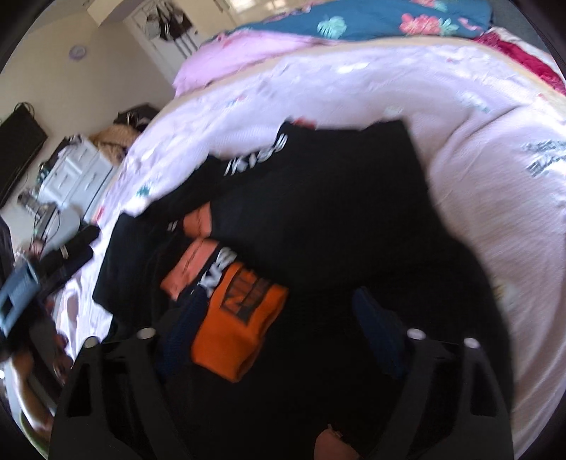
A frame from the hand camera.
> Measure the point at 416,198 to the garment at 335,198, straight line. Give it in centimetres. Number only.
7.2
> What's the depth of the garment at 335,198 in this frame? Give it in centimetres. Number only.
18.6
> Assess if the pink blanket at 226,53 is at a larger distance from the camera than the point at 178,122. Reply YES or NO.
YES
